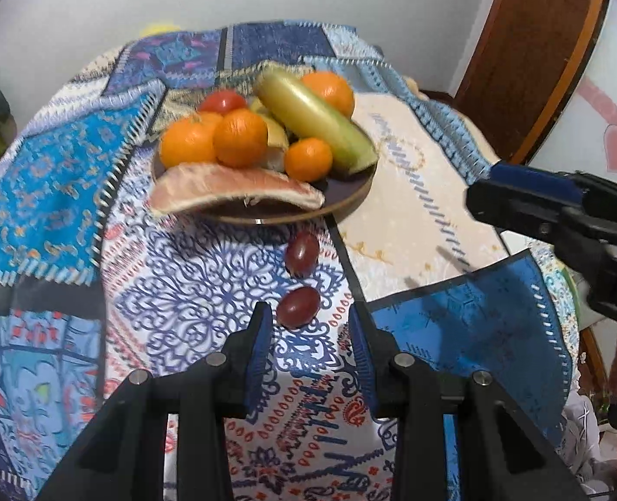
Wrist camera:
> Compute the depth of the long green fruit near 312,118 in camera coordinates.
In camera coordinates, the long green fruit near 312,118 has a depth of 18.1 centimetres.
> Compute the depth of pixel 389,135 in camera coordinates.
In camera coordinates, pixel 389,135 has a depth of 26.8 centimetres.
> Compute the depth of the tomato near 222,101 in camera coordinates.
In camera coordinates, the tomato near 222,101 has a depth of 20.0 centimetres.
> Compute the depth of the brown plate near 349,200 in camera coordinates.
In camera coordinates, the brown plate near 349,200 has a depth of 17.8 centimetres.
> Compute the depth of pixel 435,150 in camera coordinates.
In camera coordinates, pixel 435,150 has a depth of 26.7 centimetres.
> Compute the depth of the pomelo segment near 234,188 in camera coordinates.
In camera coordinates, the pomelo segment near 234,188 has a depth of 14.8 centimetres.
